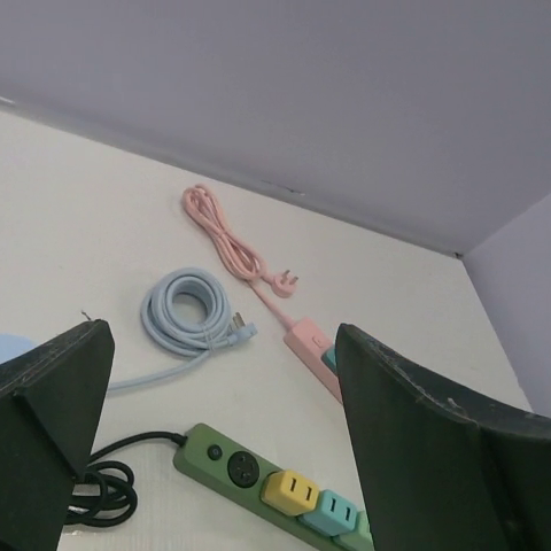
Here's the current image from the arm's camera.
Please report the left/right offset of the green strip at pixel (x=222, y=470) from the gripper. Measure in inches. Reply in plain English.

The side offset from the fingertips to the green strip at pixel (x=222, y=470) works out to 0.4 inches left.

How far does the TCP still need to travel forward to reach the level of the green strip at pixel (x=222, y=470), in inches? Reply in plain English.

To be level with the green strip at pixel (x=222, y=470), the gripper must still advance 2.1 inches.

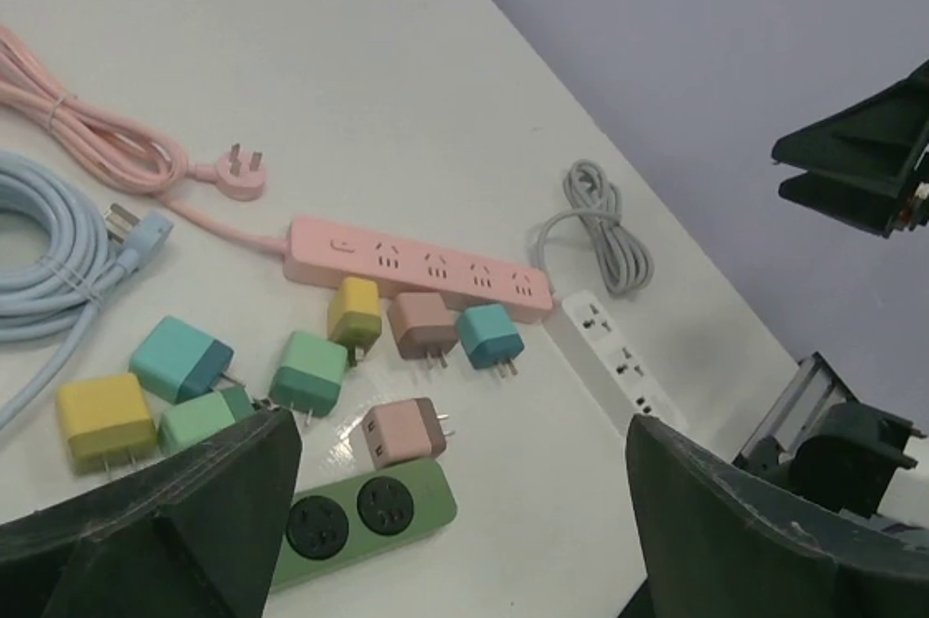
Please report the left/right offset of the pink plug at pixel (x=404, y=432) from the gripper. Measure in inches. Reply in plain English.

The side offset from the fingertips to the pink plug at pixel (x=404, y=432) works out to 1.9 inches left.

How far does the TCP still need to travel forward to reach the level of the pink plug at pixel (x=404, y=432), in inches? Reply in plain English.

To be level with the pink plug at pixel (x=404, y=432), the gripper must still advance 5.7 inches.

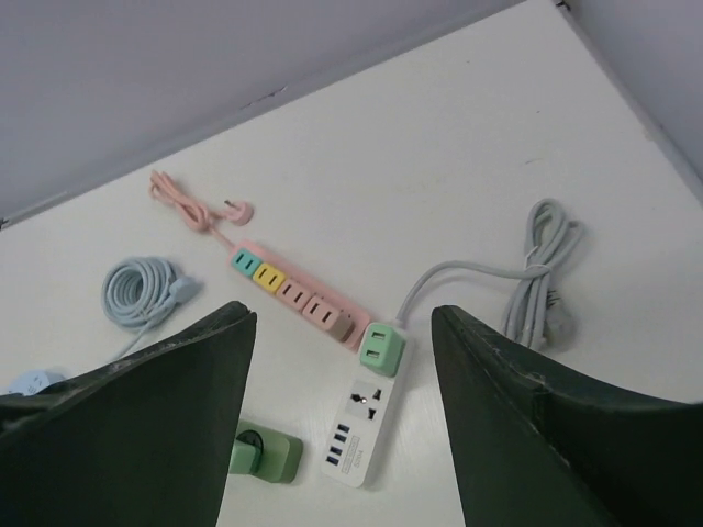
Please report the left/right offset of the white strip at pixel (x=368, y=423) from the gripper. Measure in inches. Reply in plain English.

The side offset from the fingertips to the white strip at pixel (x=368, y=423) works out to 0.8 inches right.

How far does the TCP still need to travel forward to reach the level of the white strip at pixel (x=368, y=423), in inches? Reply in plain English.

To be level with the white strip at pixel (x=368, y=423), the gripper must still advance 2.6 inches.

